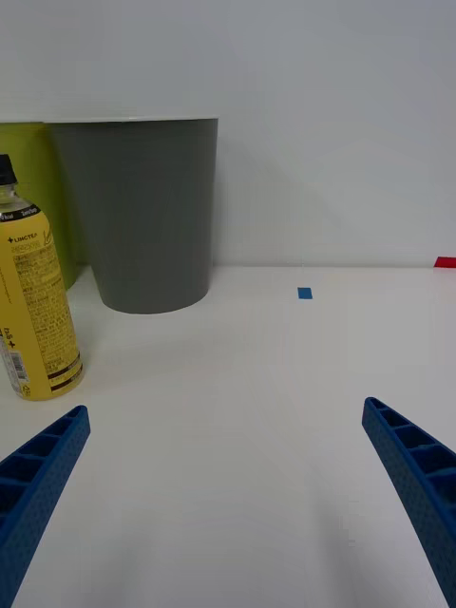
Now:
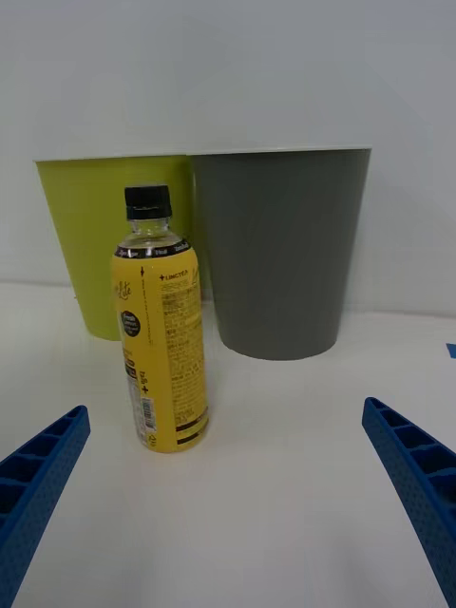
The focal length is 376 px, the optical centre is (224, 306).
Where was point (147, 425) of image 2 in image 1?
[19, 376]
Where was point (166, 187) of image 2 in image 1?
[7, 156]
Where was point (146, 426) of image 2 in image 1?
[19, 377]
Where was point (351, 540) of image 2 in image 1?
[194, 440]
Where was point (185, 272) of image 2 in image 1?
[35, 234]
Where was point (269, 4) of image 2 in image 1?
out of view
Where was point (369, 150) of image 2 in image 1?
[216, 119]
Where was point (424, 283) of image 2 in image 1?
[283, 238]
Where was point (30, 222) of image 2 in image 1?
out of view
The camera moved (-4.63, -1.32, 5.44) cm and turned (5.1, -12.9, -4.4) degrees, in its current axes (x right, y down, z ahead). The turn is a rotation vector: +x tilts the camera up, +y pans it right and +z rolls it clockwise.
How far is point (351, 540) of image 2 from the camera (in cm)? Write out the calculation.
Match in image 1: (194, 440)
Lens distortion: small
Corrected for the turn = (194, 440) rotated by (-5.1, 12.9, 4.4) degrees = (268, 480)
Parallax in x = 268 − 351 = -83 px
Pixels from centre = 268 − 224 = 44 px
Depth = (focal length × move right − pixels from centre × move ahead) / parallax = (376 × (-4.63) − 44 × 5.44) / (-83) = (-1740.88 − 239.36) / (-83) = -1980.24 / (-83) = 23.9 cm
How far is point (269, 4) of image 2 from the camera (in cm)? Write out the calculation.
Match in image 1: out of view, so can't triangulate
Depth by eye ≈ 45.3 cm
